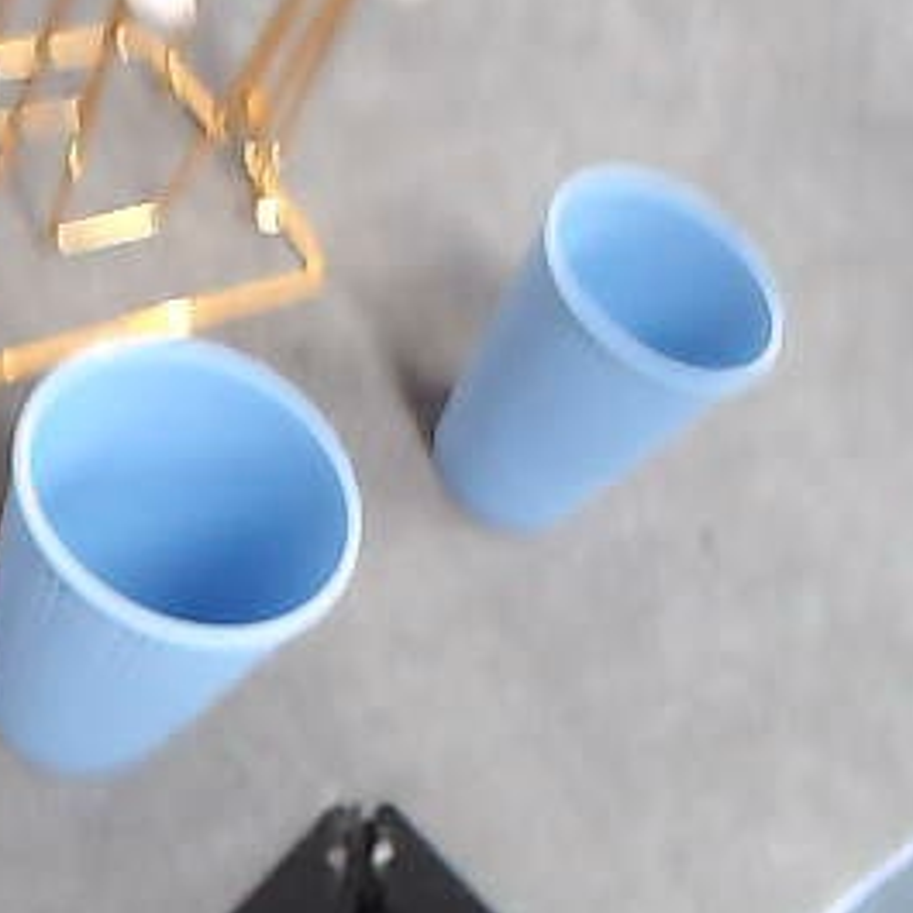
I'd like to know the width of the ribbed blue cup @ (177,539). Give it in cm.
7.9 cm.

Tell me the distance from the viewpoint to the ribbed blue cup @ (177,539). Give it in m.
0.429 m.

